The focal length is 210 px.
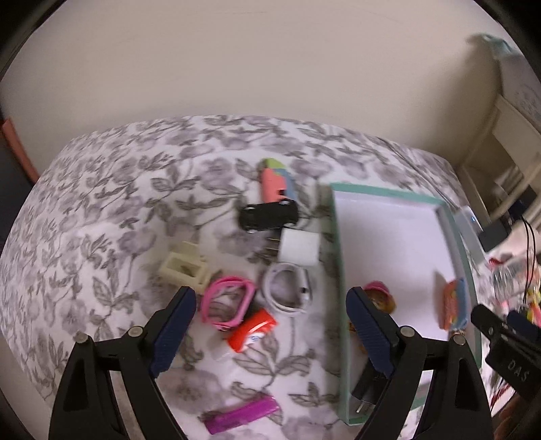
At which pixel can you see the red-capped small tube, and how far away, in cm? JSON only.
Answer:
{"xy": [252, 330], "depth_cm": 18.0}

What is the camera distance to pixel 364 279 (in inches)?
9.04

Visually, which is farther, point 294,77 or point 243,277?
point 294,77

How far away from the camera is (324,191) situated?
301mm

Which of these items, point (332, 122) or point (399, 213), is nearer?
point (399, 213)

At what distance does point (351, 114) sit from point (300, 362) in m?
0.477

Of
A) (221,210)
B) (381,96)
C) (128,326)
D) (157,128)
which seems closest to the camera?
(128,326)

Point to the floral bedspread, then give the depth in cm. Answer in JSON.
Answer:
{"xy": [101, 217], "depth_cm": 27.2}

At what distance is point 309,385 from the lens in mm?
170

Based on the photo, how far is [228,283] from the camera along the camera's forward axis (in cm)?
21.6

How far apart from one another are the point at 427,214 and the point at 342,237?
186 mm

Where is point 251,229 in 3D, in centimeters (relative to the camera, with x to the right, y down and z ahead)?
(-2.1, -0.4, 24.5)

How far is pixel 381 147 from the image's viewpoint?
37.8 cm

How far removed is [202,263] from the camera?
0.711 feet

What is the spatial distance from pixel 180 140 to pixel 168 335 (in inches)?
15.77

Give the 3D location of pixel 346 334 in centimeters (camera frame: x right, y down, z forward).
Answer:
(7.4, 9.9, 17.5)

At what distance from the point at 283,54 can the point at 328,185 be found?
0.294 meters

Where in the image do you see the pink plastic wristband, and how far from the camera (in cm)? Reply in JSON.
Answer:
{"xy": [227, 303], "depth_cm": 21.6}

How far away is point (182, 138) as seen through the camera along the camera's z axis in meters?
0.373

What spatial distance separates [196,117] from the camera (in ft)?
1.377
